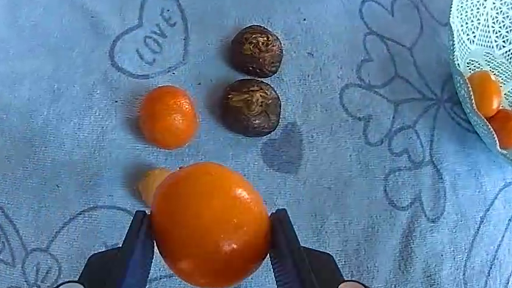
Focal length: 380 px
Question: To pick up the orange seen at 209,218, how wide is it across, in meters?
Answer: 0.036m

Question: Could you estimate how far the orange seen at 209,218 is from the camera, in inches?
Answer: 4.2in

